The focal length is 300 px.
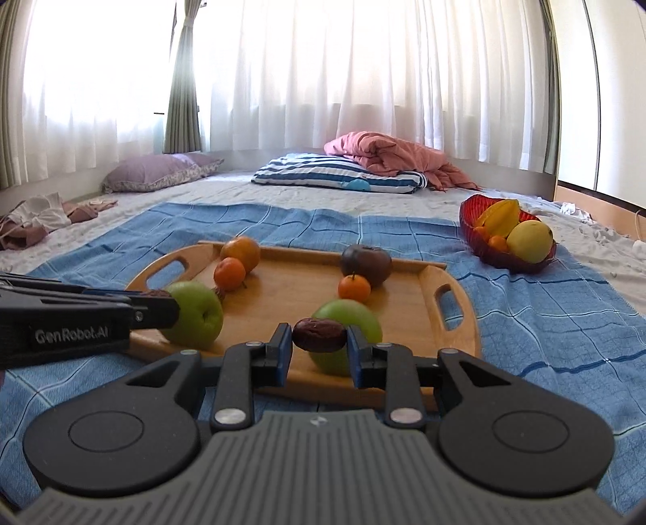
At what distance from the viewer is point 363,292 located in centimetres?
32.0

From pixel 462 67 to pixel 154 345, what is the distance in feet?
6.216

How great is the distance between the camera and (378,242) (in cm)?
53.3

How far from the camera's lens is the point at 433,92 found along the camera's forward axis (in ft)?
4.643

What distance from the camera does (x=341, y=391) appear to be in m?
0.195

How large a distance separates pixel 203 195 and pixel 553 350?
1.048 m

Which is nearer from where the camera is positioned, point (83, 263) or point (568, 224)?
point (83, 263)

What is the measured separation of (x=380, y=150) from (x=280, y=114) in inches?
31.52

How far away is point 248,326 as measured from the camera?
0.287 metres

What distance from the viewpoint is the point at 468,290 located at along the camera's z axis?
0.360 meters

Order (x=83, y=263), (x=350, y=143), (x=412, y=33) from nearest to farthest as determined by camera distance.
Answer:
(x=83, y=263) < (x=350, y=143) < (x=412, y=33)

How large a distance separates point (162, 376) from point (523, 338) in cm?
32.1

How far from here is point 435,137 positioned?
151.1 centimetres

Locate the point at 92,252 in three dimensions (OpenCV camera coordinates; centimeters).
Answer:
(-42.2, -0.9, 44.1)

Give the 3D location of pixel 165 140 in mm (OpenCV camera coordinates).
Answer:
(-899, -680, 1498)

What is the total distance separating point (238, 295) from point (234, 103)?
5.419ft

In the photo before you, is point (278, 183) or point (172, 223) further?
point (278, 183)

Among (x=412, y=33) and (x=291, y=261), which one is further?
(x=412, y=33)

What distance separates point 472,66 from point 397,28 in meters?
0.482

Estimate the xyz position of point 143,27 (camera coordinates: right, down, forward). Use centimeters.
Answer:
(-101.6, -132.7, 111.8)

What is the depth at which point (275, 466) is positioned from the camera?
0.042 meters

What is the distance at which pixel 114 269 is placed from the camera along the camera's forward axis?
38.1cm

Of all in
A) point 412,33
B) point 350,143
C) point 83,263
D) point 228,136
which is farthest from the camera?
point 228,136
